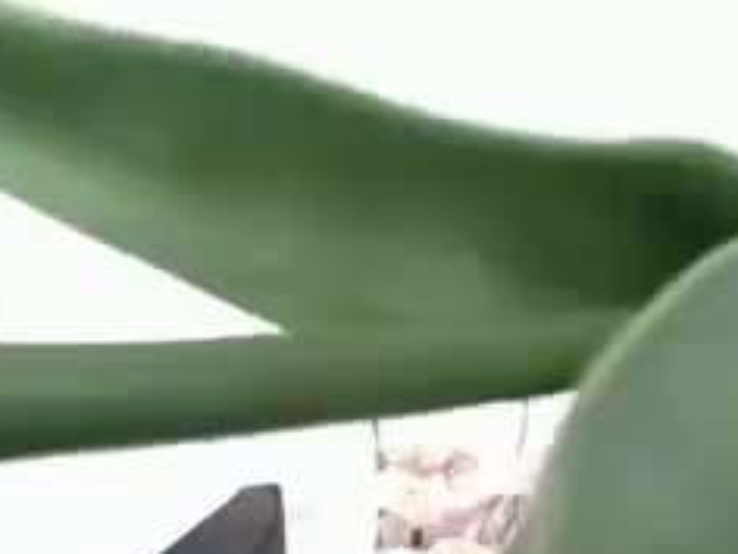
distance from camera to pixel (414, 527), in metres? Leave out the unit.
0.279
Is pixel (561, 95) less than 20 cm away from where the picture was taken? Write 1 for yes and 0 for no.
0
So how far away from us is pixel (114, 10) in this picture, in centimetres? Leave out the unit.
36.8
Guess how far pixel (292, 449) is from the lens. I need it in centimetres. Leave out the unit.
29.7
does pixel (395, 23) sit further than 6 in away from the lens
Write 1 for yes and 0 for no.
1
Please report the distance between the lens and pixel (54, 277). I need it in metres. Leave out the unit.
0.335
